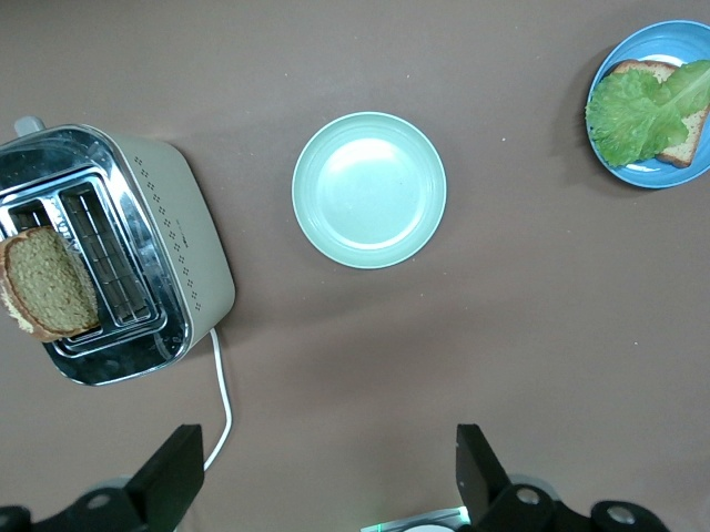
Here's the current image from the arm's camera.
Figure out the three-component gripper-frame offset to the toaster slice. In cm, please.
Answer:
Seen from the gripper's frame, the fingertips reach the toaster slice by moving 28.2 cm to the left, 2.9 cm up and 23.4 cm forward.
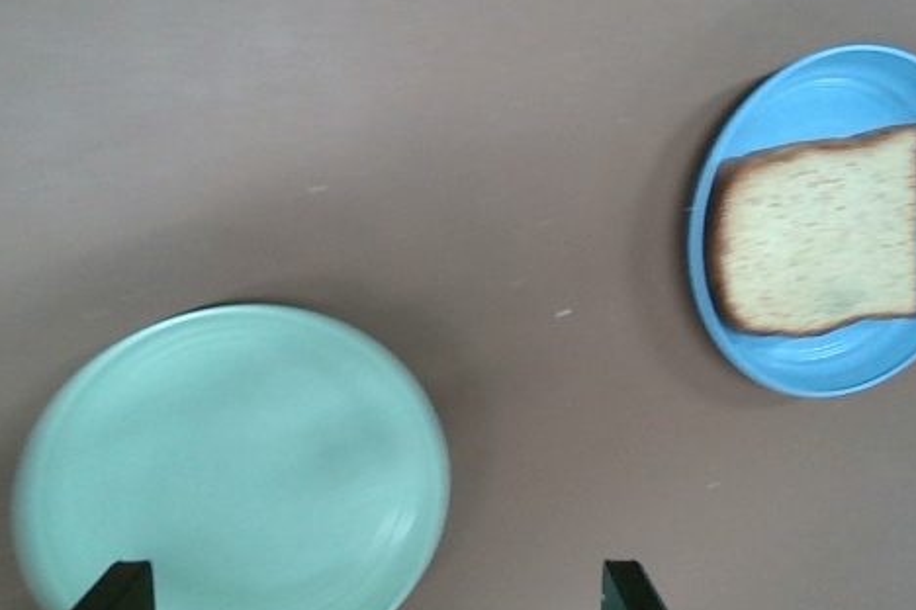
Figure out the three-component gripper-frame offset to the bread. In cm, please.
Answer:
Seen from the gripper's frame, the fingertips reach the bread by moving 23.6 cm to the right, 7.1 cm up and 27.6 cm forward.
